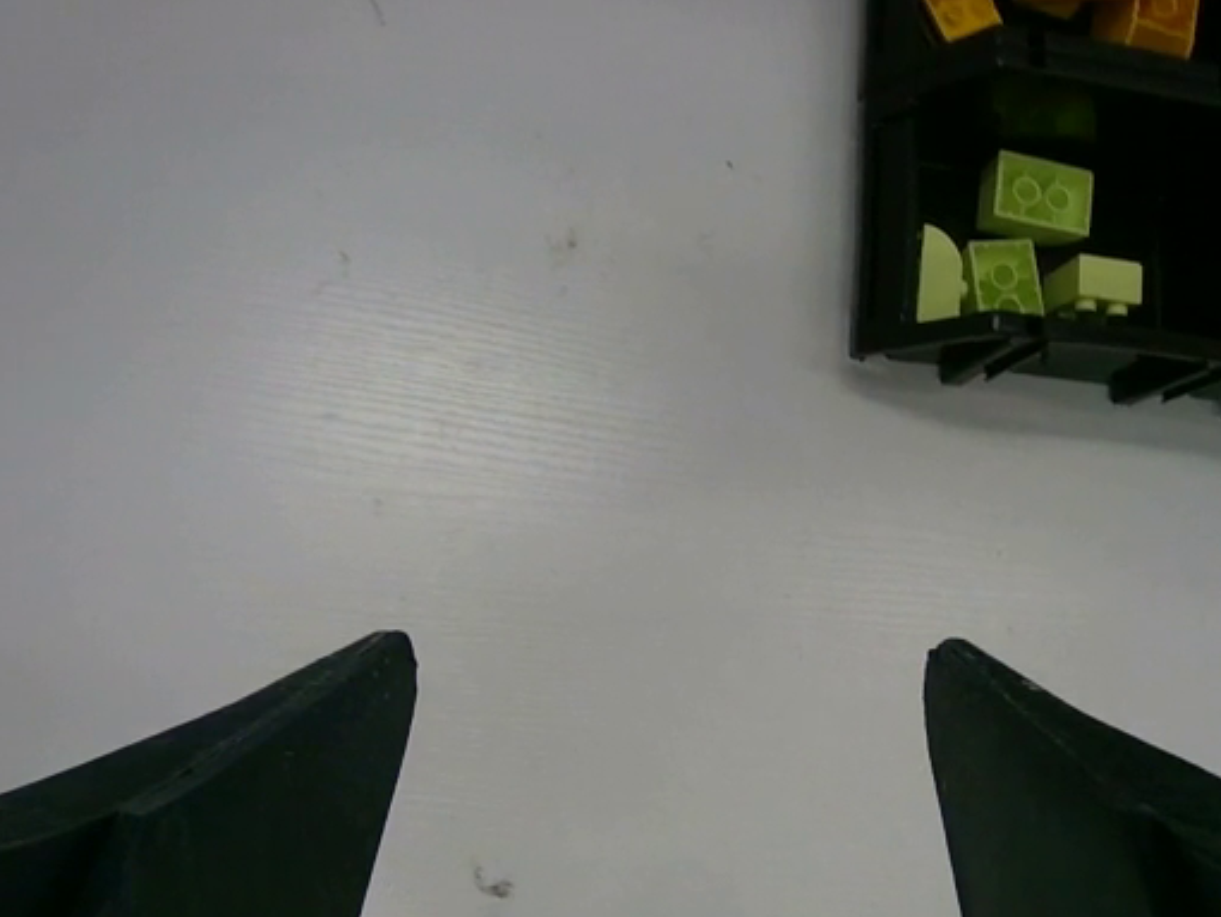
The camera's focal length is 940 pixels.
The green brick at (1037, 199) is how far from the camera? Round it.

0.43 meters

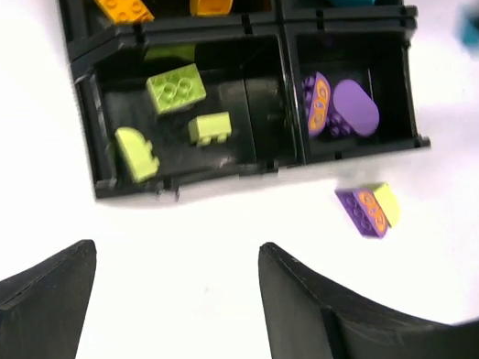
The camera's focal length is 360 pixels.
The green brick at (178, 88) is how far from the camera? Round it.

0.33 meters

